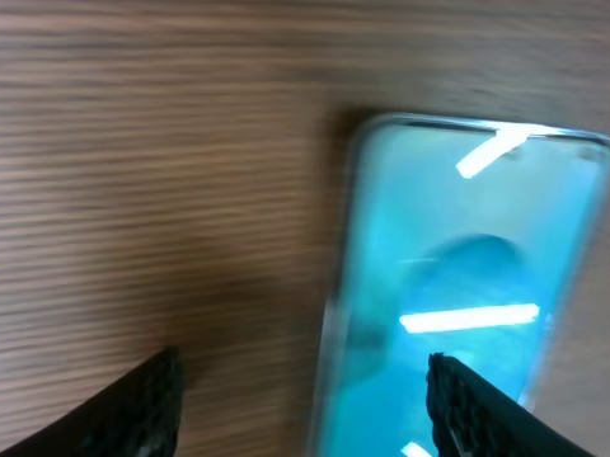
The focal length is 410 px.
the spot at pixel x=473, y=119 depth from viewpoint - 10 cm
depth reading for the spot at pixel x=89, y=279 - 9 cm
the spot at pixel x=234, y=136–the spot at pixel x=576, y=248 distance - 11 cm
